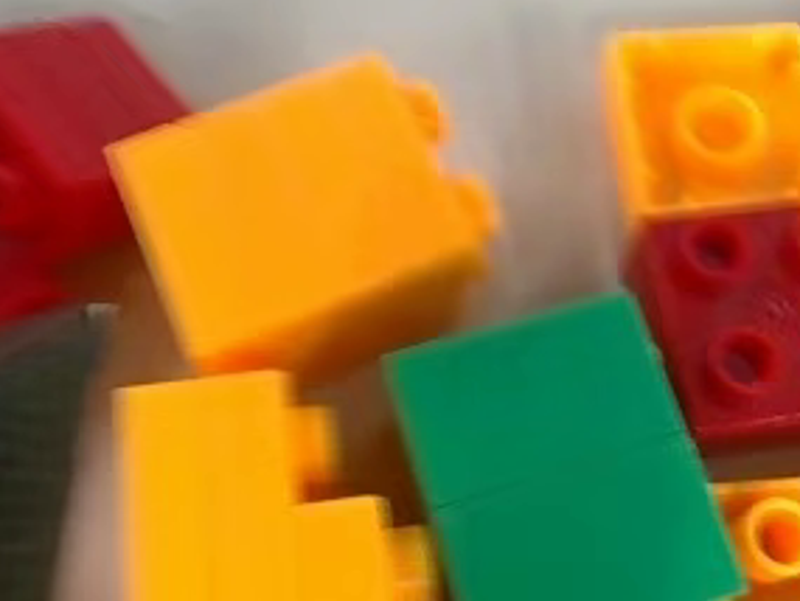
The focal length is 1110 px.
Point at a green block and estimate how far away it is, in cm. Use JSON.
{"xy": [557, 473], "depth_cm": 12.3}
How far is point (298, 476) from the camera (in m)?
0.125
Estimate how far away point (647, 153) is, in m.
0.160
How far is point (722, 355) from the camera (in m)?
0.141
